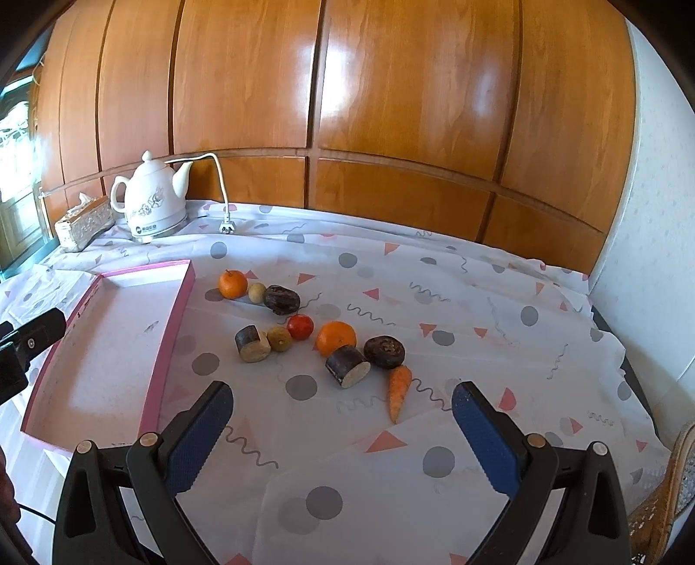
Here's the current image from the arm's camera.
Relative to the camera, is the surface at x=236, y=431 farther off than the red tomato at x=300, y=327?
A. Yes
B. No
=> B. No
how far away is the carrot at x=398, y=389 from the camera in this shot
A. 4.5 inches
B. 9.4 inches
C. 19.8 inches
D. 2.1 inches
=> B. 9.4 inches
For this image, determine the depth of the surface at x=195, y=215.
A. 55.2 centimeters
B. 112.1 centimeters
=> A. 55.2 centimeters
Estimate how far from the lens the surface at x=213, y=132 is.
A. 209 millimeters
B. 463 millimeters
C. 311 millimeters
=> B. 463 millimeters
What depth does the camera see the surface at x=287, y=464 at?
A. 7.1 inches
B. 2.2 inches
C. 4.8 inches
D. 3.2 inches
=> A. 7.1 inches
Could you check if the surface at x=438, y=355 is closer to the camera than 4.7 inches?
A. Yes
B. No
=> B. No
